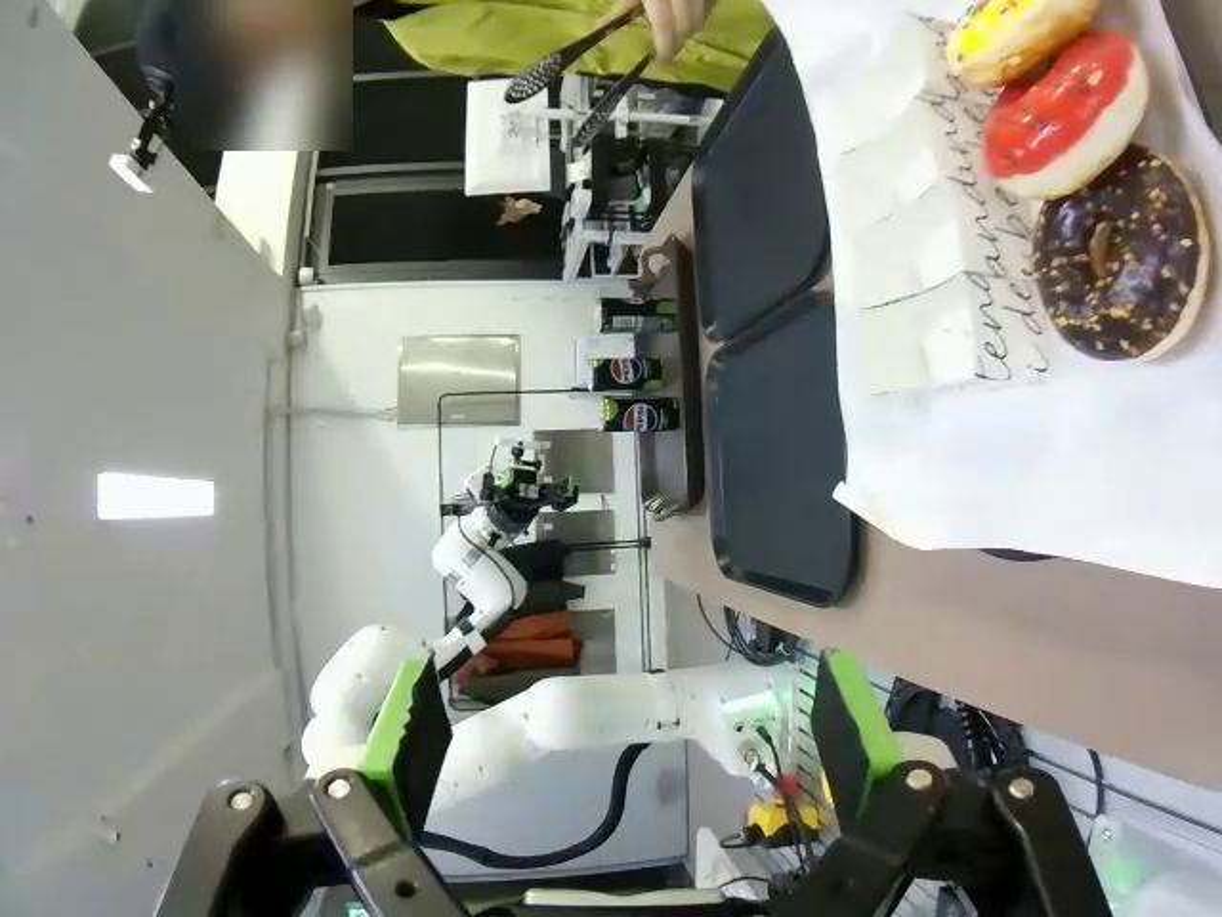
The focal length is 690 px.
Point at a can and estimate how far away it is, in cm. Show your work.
Pixel: (634, 373)
Endpoints: (590, 374), (661, 374)
Size in pixels = 661 - 590 = 71 px
Physical size ≈ 10.7 cm
Distance from the camera = focal length * physical size / size in pixels = 690 * 10.7 / 71 = 104.0 cm
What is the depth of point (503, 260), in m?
4.945
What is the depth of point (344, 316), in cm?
475.1
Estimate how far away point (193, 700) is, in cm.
299.8
